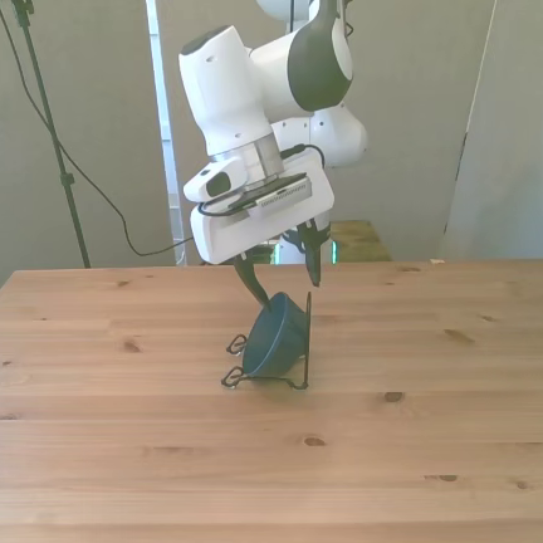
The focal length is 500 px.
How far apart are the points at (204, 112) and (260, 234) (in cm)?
16.6
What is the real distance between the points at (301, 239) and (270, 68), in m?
0.221
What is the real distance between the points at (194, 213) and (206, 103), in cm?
12.9
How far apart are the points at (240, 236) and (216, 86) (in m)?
0.181
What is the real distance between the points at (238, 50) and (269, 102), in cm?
8.0
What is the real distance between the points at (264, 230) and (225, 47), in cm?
22.0
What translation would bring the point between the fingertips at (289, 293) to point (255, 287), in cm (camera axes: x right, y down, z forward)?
-5.0, -0.8, -3.5
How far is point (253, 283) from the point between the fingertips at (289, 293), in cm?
6.7
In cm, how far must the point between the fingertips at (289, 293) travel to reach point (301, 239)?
7.8
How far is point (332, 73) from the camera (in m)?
0.582
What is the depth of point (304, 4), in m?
0.709
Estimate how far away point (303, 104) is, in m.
0.616
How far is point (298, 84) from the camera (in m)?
0.593
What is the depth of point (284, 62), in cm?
59.4
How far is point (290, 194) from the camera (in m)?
0.653
